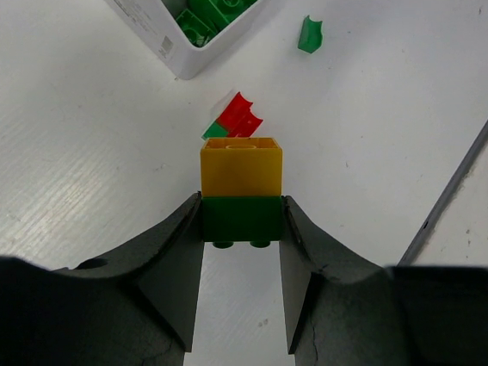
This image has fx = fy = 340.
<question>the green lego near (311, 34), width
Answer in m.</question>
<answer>0.021 m</answer>
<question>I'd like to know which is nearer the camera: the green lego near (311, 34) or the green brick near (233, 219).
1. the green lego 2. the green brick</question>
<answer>2</answer>
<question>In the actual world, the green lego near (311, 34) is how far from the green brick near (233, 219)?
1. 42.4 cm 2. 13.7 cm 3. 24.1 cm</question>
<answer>3</answer>
